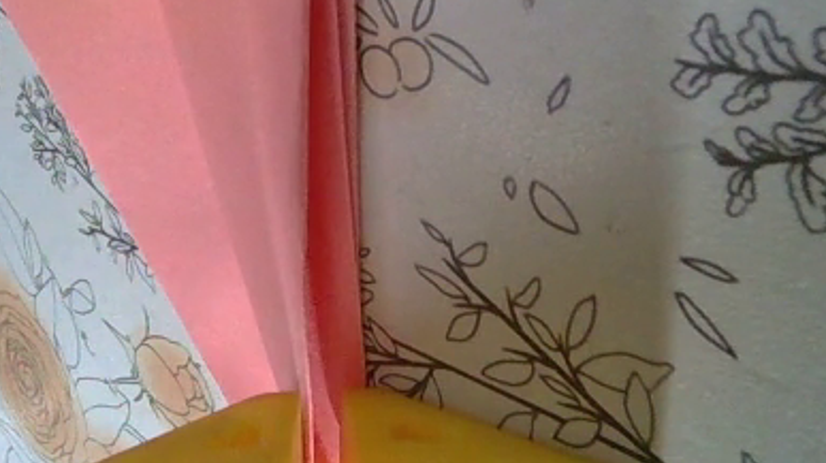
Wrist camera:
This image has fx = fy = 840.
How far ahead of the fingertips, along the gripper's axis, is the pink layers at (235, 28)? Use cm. ~1.5 centimeters
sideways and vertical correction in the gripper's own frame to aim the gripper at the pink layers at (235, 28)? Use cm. left: 1.0 centimeters, up: 4.2 centimeters
